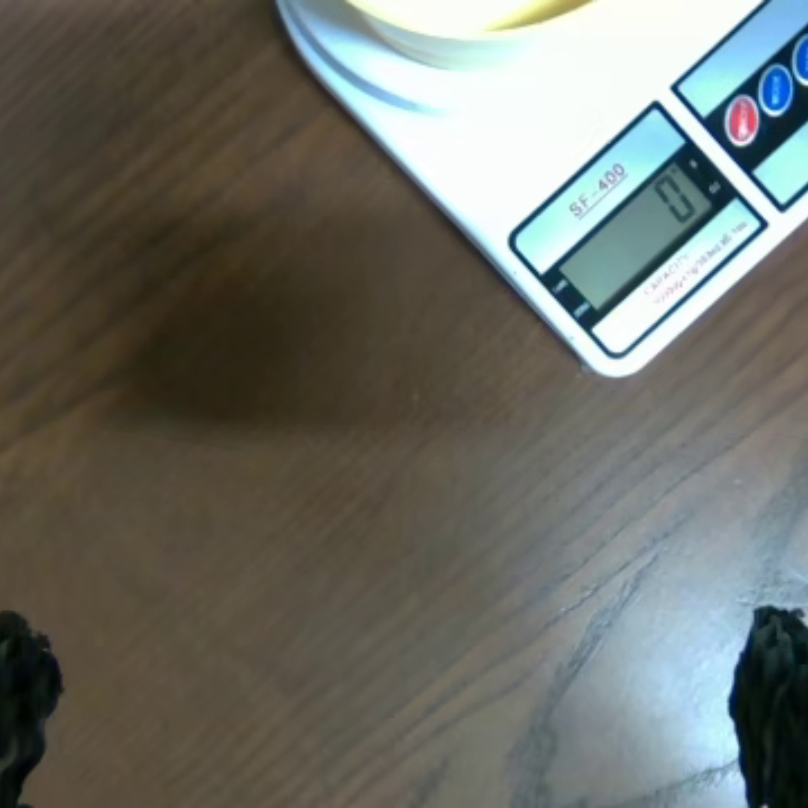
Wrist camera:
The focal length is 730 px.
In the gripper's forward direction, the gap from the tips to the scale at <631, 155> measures 17.8cm.
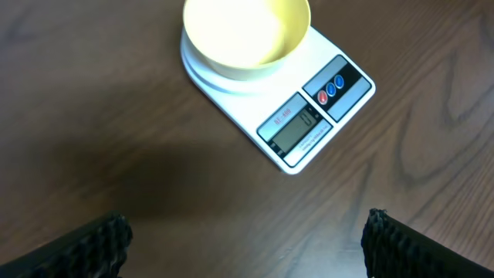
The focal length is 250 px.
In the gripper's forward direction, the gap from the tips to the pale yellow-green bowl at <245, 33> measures 22.7cm.
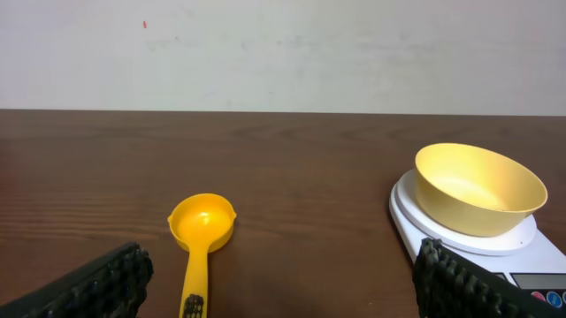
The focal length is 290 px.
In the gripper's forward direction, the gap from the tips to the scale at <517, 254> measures 13.6cm.
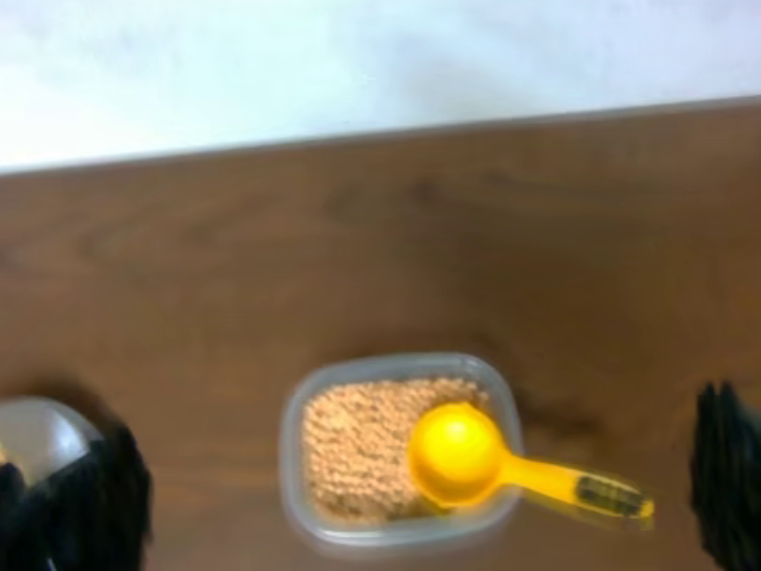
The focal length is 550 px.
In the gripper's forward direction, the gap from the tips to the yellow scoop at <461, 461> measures 21.4cm.
